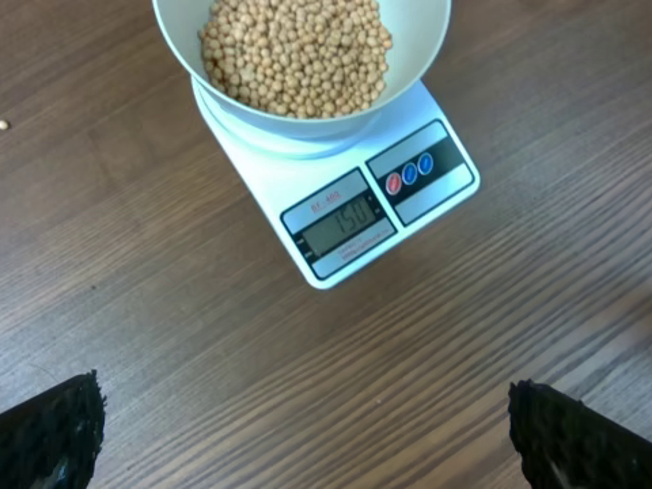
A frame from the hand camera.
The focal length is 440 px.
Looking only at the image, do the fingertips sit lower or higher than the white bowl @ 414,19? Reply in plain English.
The fingertips are lower in the image.
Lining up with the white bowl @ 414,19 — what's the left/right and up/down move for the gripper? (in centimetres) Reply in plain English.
Needs 6.2 cm to the right and 7.8 cm up to point at the white bowl @ 414,19.
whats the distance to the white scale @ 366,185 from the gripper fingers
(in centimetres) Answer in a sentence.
The gap is 23.7 cm.
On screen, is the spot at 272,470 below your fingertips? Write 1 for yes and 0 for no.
1.
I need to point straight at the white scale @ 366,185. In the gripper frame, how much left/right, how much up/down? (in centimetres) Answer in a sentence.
To line the gripper up with the white scale @ 366,185 in its own frame, it should move 3.5 cm to the right and 2.8 cm down.
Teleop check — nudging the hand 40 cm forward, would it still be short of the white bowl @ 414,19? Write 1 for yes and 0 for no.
0
